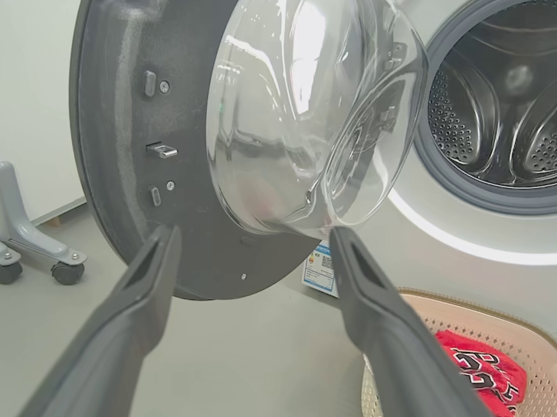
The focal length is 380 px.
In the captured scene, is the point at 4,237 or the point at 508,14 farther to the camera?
the point at 4,237

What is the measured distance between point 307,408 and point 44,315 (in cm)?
40.4

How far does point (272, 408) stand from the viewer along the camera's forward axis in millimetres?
512

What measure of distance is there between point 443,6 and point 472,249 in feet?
1.134

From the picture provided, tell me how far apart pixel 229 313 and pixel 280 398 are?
165 millimetres

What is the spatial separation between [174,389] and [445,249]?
44.3 cm

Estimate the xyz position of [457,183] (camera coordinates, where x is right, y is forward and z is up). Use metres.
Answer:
(0.263, 0.558, 0.037)

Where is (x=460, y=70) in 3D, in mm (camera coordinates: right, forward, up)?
(247, 506, 188)

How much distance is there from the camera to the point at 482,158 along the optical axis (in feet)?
1.935

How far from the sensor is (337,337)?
65.0 centimetres

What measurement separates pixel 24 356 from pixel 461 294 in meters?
0.637

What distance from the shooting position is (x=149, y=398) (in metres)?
0.478

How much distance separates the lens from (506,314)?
0.578m

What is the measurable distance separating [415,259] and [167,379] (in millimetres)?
414

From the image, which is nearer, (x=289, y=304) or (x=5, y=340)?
(x=5, y=340)

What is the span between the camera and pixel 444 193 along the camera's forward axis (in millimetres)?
566

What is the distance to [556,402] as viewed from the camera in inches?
18.42

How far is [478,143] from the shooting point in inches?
23.00

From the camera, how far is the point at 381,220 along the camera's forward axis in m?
0.605

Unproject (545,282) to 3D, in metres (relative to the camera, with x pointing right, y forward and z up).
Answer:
(0.379, 0.538, -0.106)
